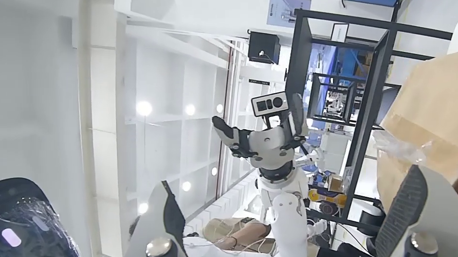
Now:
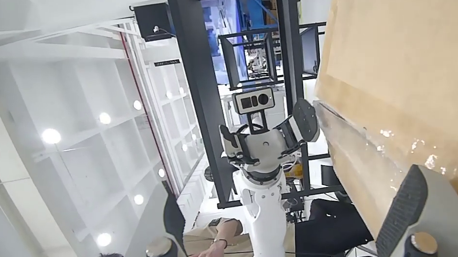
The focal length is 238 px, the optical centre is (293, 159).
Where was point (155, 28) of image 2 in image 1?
[261, 53]
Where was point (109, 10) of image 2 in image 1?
[230, 27]
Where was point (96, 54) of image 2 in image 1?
[205, 58]
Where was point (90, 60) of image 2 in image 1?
[199, 61]
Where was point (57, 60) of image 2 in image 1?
[175, 53]
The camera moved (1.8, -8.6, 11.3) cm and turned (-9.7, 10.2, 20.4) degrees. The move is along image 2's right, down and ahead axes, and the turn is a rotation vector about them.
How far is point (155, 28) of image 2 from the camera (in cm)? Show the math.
Match in image 1: (261, 53)
Lens distortion: too large to triangulate
Estimated depth ≈ 297.2 cm
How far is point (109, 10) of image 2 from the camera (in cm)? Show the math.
Match in image 1: (230, 27)
Lens distortion: too large to triangulate
Estimated depth ≈ 286.7 cm
